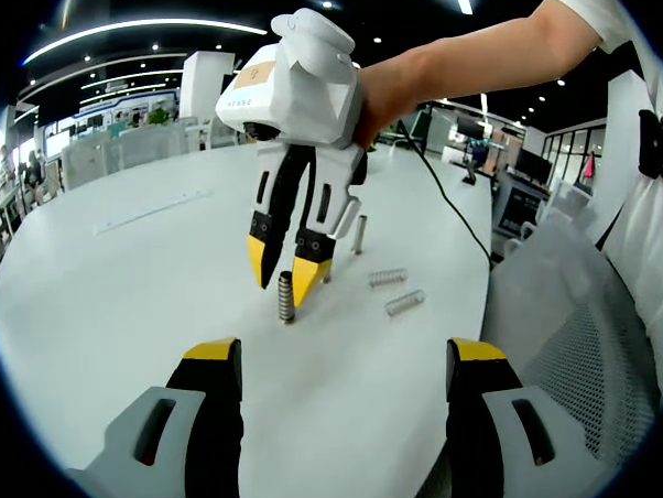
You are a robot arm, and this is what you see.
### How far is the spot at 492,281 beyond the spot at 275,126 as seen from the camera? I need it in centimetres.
Roughly 21.9 centimetres farther from the camera.

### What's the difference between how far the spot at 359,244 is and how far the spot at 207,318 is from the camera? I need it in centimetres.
Around 12.7 centimetres deeper.

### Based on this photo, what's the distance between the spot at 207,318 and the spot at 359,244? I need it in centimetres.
22.5 centimetres or so.

